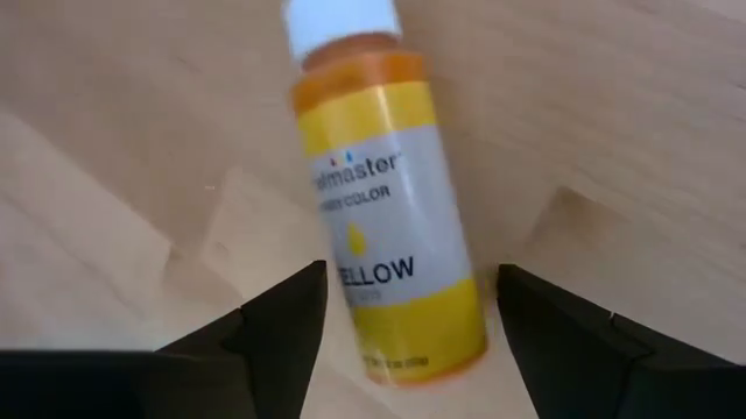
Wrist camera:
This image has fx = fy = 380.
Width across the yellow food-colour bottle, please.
2.9 centimetres wide.
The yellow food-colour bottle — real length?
Around 7.5 centimetres long.
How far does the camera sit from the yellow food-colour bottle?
That's 7.8 centimetres.
